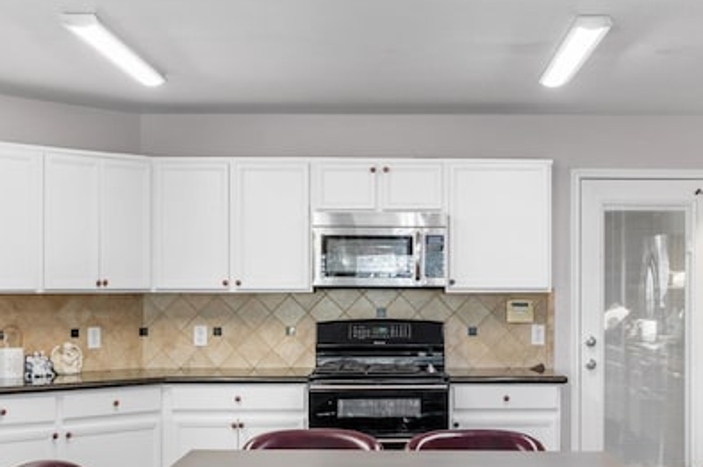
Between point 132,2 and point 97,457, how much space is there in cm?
259

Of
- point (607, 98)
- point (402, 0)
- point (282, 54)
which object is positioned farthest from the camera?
point (607, 98)

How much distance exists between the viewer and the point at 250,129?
5.98 m

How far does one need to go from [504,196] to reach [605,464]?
273 centimetres

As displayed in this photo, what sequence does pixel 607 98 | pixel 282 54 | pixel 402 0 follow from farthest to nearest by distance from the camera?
pixel 607 98
pixel 282 54
pixel 402 0

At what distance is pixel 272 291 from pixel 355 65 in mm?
1603

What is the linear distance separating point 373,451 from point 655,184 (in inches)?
128

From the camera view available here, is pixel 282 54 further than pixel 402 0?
Yes

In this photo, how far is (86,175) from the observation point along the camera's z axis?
5.41 m

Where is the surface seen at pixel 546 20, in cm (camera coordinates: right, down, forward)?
(79, -86, 380)

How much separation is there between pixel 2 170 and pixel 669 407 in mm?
4094

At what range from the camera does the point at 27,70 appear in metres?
4.87

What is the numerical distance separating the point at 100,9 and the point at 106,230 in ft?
6.39

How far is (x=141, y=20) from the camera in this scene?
391 cm

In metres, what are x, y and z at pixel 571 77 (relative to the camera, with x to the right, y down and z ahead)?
(1.13, -0.80, 4.79)

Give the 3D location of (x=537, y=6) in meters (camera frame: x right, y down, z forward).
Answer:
(0.71, -0.87, 3.61)

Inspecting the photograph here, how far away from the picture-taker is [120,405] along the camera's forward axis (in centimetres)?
522

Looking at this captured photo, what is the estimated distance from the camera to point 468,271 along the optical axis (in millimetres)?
5541

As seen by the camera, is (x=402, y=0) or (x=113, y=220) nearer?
(x=402, y=0)

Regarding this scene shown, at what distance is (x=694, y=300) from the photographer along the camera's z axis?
572 cm

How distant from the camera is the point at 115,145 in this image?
591 centimetres

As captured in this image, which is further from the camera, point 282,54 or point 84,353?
point 84,353

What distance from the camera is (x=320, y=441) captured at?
356cm
